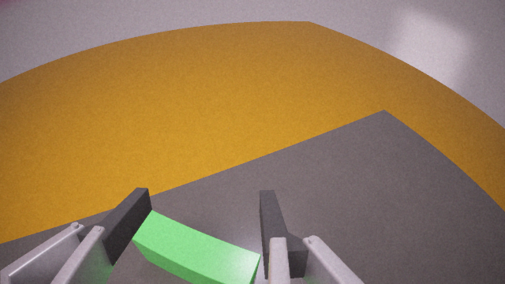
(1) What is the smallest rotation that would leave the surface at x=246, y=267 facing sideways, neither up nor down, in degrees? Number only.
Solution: 90
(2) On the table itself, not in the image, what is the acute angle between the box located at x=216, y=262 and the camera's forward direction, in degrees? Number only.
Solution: 73
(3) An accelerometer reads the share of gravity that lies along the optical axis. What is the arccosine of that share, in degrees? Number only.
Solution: 50
